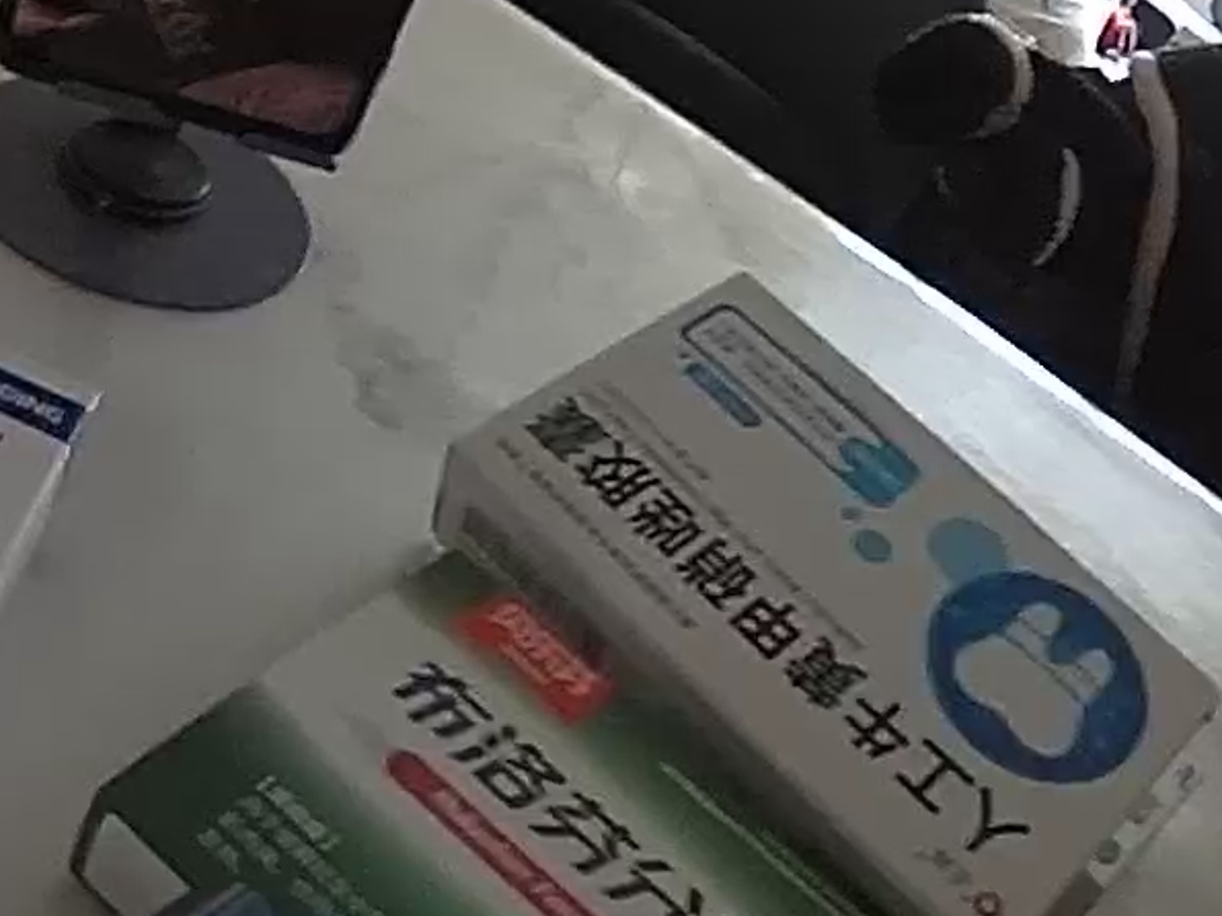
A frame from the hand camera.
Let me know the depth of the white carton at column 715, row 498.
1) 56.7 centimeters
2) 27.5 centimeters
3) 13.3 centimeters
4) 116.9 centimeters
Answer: 2) 27.5 centimeters
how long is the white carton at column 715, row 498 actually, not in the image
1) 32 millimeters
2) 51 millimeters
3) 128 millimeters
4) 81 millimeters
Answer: 3) 128 millimeters
